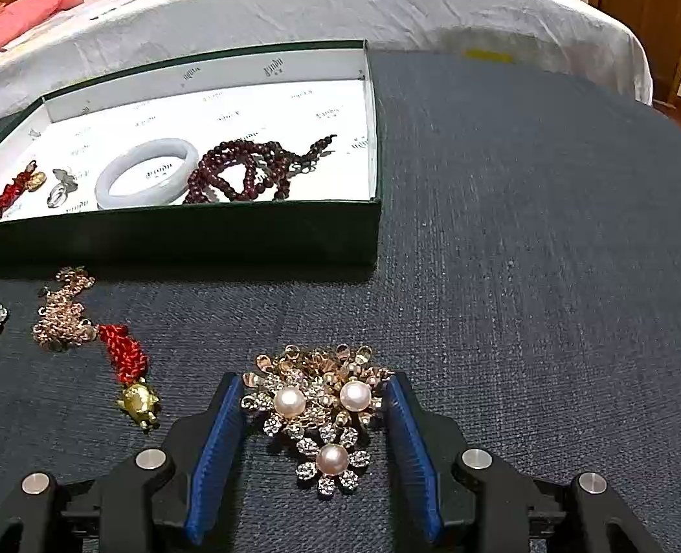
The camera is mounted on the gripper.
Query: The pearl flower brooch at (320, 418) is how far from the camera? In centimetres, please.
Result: 11.8 cm
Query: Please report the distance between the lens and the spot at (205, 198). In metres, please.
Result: 0.196 m
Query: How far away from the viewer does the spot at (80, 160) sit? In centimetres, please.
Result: 25.1 cm
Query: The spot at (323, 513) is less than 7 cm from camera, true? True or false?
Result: false
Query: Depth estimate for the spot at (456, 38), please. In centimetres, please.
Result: 42.5 cm
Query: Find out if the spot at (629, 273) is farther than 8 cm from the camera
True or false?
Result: true
